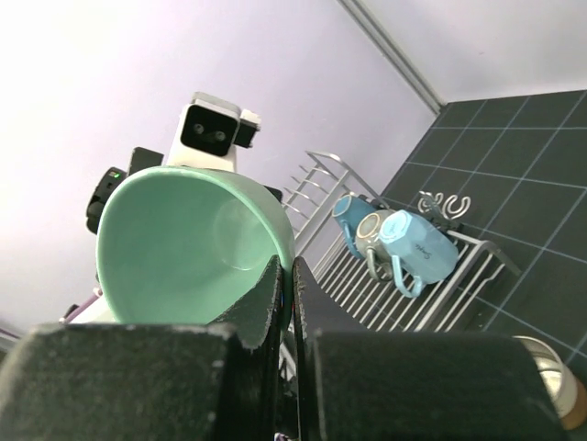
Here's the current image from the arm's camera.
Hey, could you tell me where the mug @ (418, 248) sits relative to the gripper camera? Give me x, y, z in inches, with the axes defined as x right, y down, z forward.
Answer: 7.2, 1.6, 20.7
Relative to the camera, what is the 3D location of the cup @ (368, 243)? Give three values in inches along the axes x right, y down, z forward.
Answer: 5.0, 1.6, 24.6
